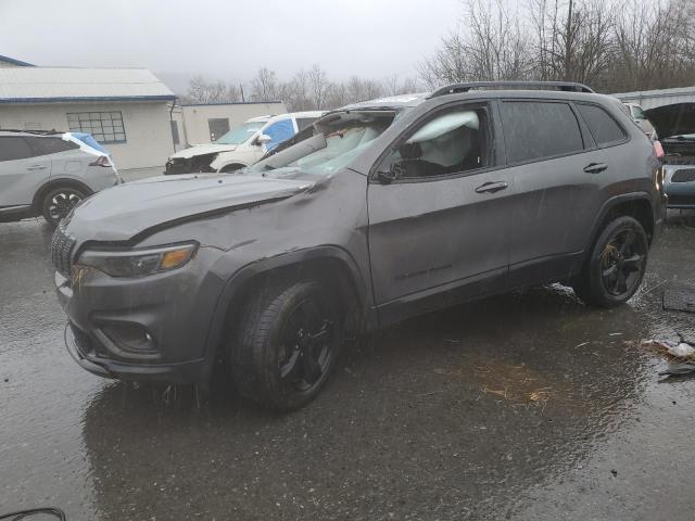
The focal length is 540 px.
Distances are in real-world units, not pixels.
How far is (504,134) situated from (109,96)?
22.5 m

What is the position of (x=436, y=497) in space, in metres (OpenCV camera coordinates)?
(0.39, 1.06, 2.42)

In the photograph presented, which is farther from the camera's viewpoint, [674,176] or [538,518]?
[674,176]

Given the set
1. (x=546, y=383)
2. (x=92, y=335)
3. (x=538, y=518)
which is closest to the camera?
(x=538, y=518)

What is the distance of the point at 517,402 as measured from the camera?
3.18 m

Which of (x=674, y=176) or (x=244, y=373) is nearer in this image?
(x=244, y=373)

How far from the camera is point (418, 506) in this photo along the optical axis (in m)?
2.37

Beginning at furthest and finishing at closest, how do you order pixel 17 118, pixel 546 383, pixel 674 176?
pixel 17 118, pixel 674 176, pixel 546 383

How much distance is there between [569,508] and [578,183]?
2.47 metres

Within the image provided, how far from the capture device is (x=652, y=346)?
12.6 ft

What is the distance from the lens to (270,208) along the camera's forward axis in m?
2.90

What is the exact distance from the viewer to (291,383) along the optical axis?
9.99 feet

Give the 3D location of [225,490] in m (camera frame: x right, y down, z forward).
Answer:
(-0.56, 1.06, 2.52)

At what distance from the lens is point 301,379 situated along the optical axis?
311cm

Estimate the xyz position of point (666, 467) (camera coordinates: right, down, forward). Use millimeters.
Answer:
(1501, 974, 2564)

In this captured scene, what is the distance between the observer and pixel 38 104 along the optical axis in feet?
70.9

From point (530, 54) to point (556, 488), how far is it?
22974 mm

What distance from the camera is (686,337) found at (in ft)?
13.1

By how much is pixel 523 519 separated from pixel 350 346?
77.2 inches

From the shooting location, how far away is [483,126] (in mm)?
3752

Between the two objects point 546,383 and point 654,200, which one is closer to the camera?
point 546,383

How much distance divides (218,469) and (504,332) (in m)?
2.43

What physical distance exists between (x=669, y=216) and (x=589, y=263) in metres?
5.75
